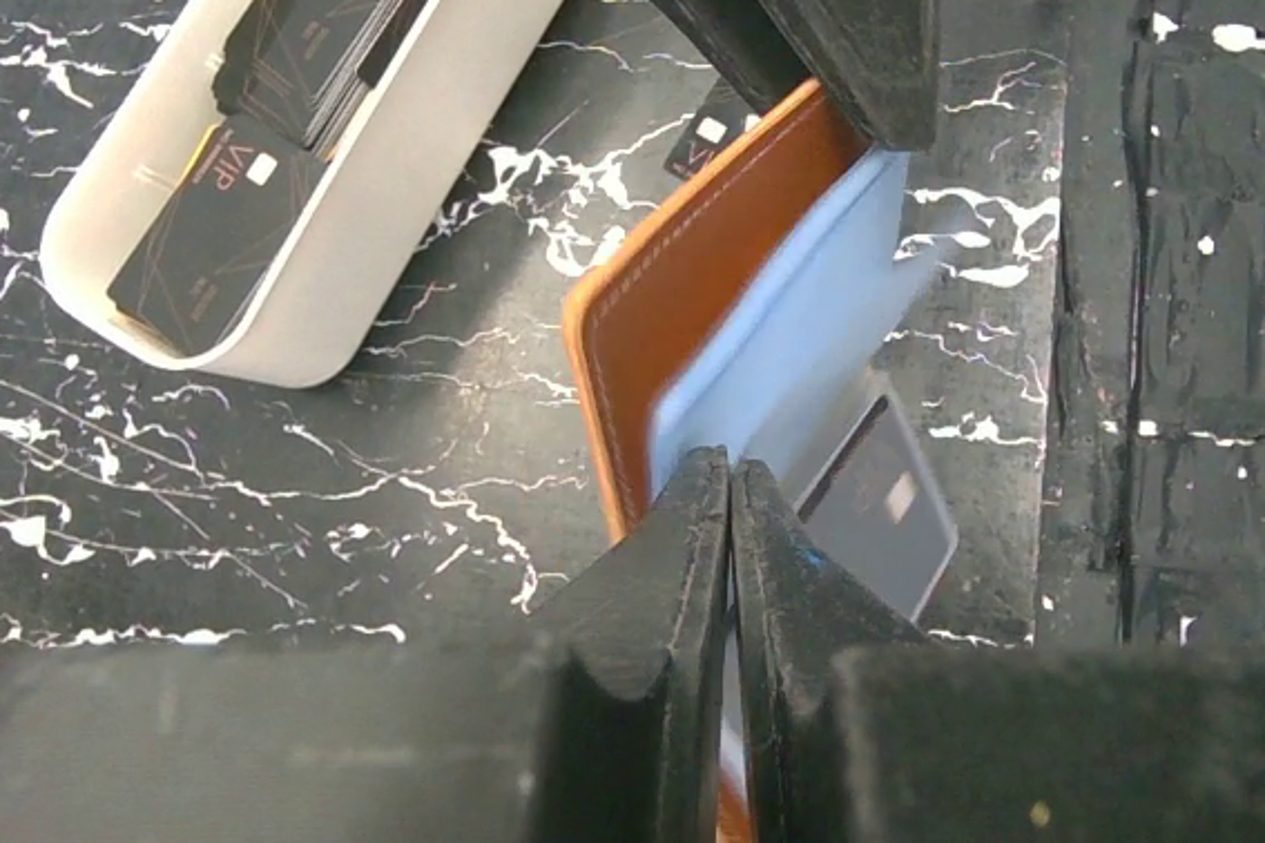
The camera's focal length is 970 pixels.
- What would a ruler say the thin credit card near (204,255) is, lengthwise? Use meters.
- ~0.089 m.
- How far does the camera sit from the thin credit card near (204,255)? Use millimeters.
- ~369 mm.
